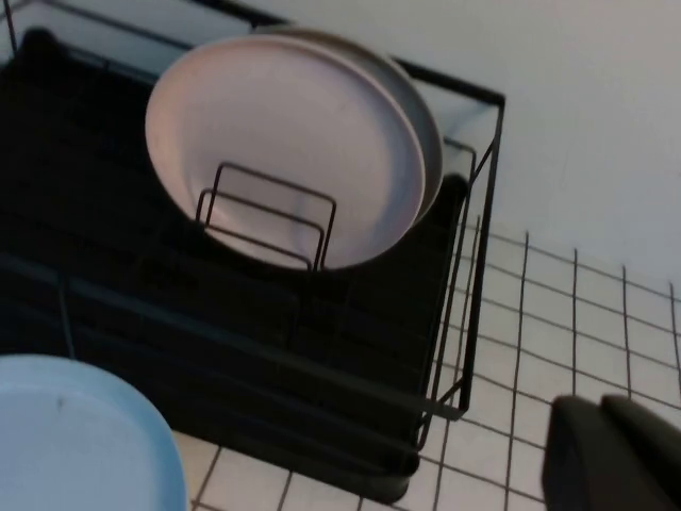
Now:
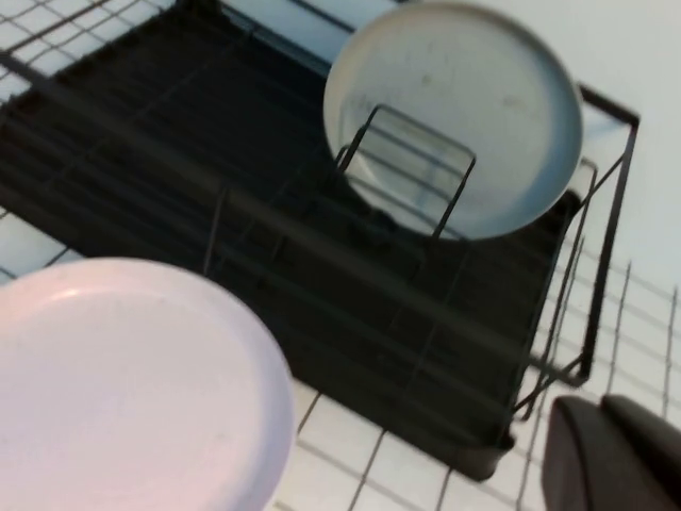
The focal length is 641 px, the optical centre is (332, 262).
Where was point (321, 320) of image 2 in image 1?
[213, 372]
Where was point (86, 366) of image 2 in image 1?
out of view
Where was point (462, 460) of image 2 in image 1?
[371, 488]
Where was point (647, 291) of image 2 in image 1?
[549, 258]
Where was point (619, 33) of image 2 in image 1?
[465, 20]
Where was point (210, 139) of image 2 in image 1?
[72, 197]
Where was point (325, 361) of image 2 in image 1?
[221, 415]
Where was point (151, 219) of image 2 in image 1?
[14, 302]
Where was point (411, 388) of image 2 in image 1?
[314, 422]
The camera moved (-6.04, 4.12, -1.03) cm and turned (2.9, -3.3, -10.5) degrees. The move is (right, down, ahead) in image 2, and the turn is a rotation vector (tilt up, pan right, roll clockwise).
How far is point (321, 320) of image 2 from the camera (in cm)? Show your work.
Same point in image 1: (213, 372)
Lens distortion: small
Corrected for the turn = (213, 372) rotated by (-2.9, 3.3, 10.5) degrees = (229, 384)
Shift in x = 229 − 321 = -92 px
Pixels from centre = 229 − 332 = -103 px
Depth = (focal length × move right − pixels from centre × move ahead) / shift = (641 × (-6.04) − (-103) × (-1.03)) / (-92) = (-3871.64 − 106.09) / (-92) = -3977.73 / (-92) = 43.2 cm
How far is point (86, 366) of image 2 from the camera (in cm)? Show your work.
Same point in image 1: out of view, so can't triangulate
Estimated depth ≈ 36.0 cm
